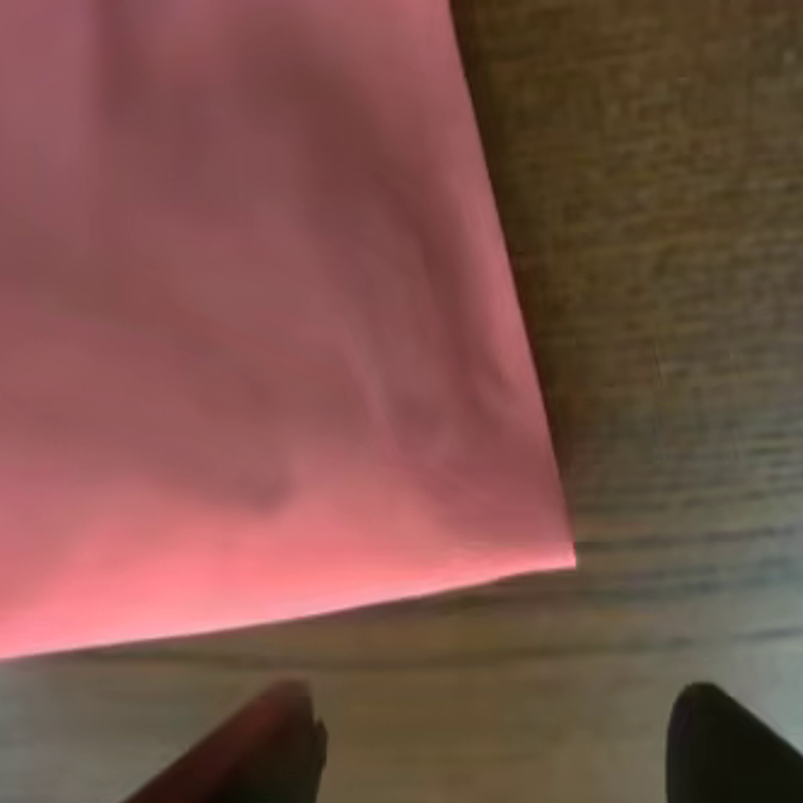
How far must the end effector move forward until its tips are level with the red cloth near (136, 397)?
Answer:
5.5 centimeters
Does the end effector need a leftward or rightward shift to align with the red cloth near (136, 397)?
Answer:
left
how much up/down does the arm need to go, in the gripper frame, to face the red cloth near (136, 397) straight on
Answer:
up: 2.0 centimeters
